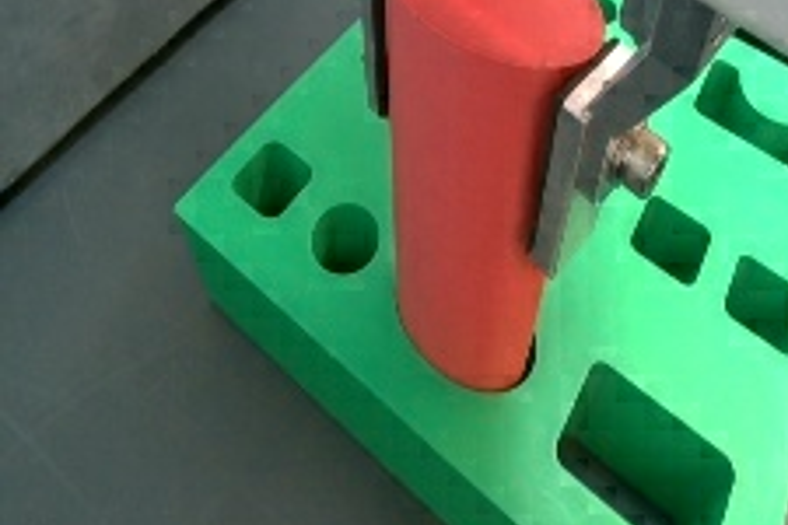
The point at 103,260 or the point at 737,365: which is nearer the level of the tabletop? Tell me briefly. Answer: The point at 103,260 is lower.
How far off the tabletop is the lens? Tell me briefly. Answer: It's 21.6 cm up.
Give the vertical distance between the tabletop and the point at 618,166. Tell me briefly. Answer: It's 13.5 cm up.
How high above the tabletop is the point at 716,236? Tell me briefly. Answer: Its height is 4.8 cm.
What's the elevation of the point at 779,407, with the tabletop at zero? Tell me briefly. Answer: Its height is 4.8 cm.
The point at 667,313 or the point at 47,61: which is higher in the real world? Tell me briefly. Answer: The point at 667,313 is higher.
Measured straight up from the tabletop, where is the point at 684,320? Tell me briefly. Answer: It's 4.8 cm up.
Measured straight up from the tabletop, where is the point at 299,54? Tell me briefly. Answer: Its height is 0.0 cm.
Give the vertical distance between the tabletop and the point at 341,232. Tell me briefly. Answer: It's 3.6 cm up.
